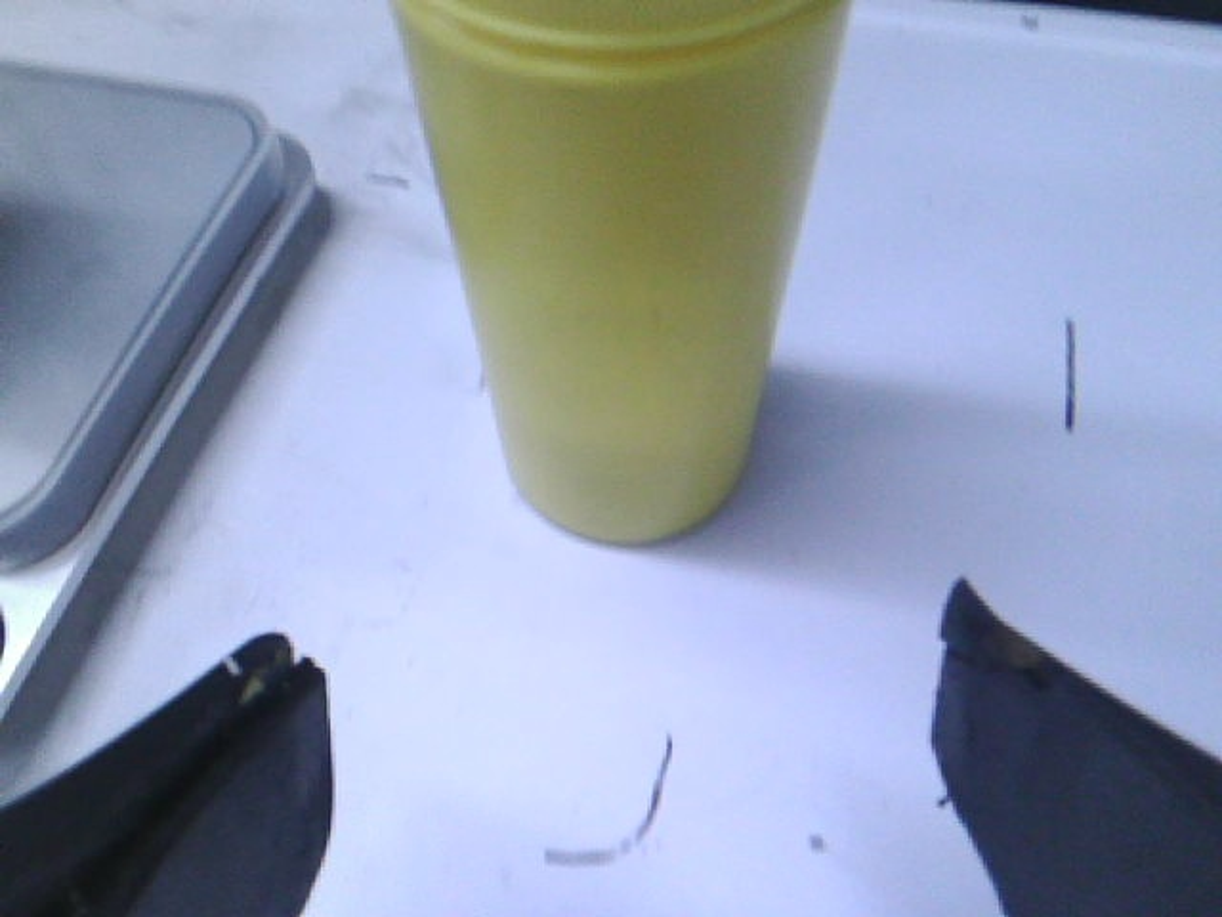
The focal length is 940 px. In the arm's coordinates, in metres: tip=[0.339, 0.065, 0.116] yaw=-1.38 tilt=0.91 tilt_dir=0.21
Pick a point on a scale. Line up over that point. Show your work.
Scale: at (163, 220)
Going straight down, the gripper lands at: (642, 828)
Error right in the picture ≈ -0.117 m
Error up in the picture ≈ 0.141 m
Picture right, in the arm's axes = (cos(yaw), sin(yaw)) = (cos(-1.38), sin(-1.38)) = (0.190, -0.982)
Picture up, in the arm's axes = (-sin(yaw), cos(yaw)) = (0.982, 0.190)
Move = error right × picture right + error up × picture up = -0.117 × (0.190, -0.982) + 0.141 × (0.982, 0.190) = (0.116, 0.142) m
Goal = tip + move = (0.339, 0.065) + (0.116, 0.142) = (0.455, 0.207) m
Distance to move = √(0.116² + 0.142²) = 0.183 m
Lined up already (within 0.02 m)? 0.183 ≥ 0.02, so no
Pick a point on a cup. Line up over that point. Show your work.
Cup: at (621, 144)
Going straight down, the gripper lands at: (642, 828)
Error right in the picture ≈ 0.002 m
Error up in the picture ≈ 0.057 m
Picture right, in the arm's axes = (cos(yaw), sin(yaw)) = (cos(-1.38), sin(-1.38)) = (0.190, -0.982)
Picture up, in the arm's axes = (-sin(yaw), cos(yaw)) = (0.982, 0.190)
Move = error right × picture right + error up × picture up = 0.002 × (0.190, -0.982) + 0.057 × (0.982, 0.190) = (0.056, 0.009) m
Goal = tip + move = (0.339, 0.065) + (0.056, 0.009) = (0.395, 0.074) m
Distance to move = √(0.056² + 0.009²) = 0.057 m
Lined up already (within 0.02 m)? 0.057 ≥ 0.02, so no
